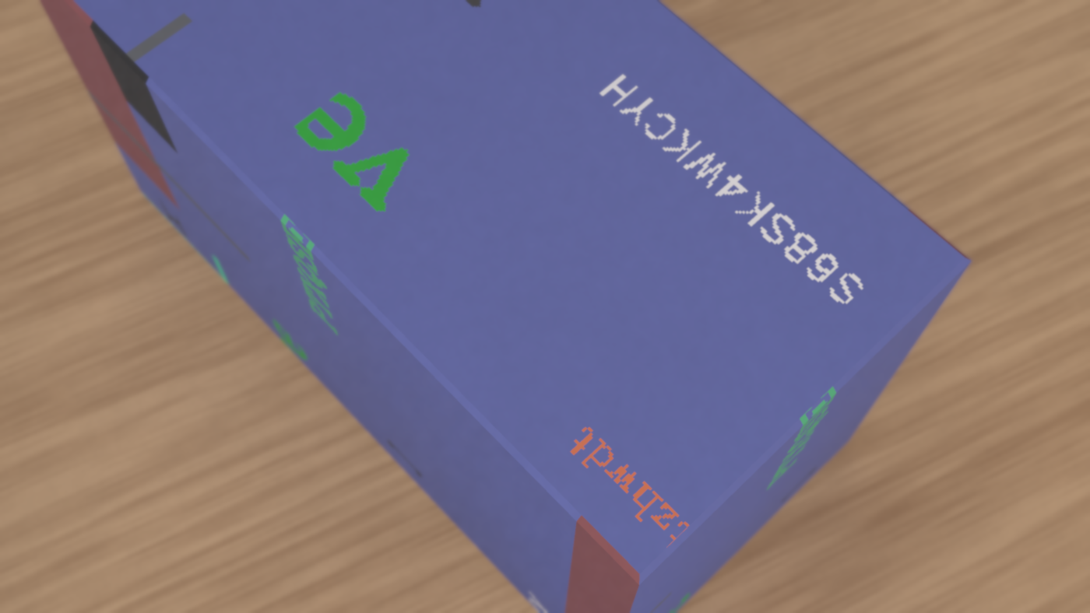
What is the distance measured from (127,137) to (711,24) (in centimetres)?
12.2

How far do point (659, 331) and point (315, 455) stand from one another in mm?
93

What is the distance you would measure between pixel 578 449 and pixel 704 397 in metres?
0.017

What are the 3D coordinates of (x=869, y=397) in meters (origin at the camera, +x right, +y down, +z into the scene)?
(0.050, 0.014, 0.208)

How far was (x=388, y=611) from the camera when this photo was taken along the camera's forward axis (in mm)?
229

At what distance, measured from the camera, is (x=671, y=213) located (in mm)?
177

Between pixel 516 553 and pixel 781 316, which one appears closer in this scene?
pixel 781 316

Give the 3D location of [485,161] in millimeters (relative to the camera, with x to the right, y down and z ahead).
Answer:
(-8, -20, 180)

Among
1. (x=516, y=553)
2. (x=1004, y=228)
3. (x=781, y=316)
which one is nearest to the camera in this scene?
(x=781, y=316)

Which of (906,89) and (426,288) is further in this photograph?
(906,89)

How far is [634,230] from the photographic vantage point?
6.92 inches

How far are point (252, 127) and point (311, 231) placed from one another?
1.8 centimetres

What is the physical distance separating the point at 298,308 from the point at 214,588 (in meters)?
0.055

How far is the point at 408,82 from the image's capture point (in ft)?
0.607

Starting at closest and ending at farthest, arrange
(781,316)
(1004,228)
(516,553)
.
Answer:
1. (781,316)
2. (516,553)
3. (1004,228)

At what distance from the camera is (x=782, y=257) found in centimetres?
17.5

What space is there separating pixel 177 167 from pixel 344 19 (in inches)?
1.63

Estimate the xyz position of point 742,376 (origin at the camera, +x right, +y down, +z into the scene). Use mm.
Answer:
(25, 9, 168)

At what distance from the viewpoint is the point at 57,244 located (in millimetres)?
258

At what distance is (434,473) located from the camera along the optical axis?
0.708ft

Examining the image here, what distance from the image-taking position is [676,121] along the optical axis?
18.3cm

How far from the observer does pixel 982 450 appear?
243 mm
